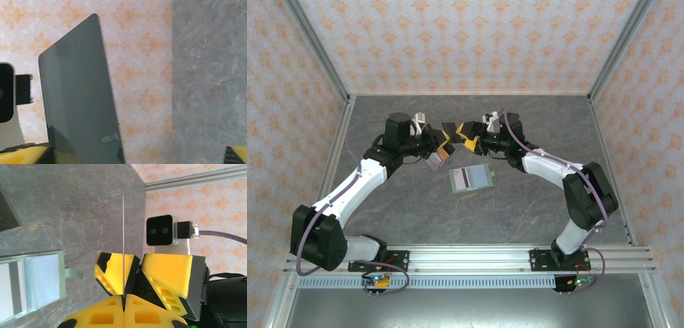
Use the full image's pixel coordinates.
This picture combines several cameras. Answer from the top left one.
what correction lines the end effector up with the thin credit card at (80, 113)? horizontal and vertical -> Translate 21 mm left and 9 mm up.
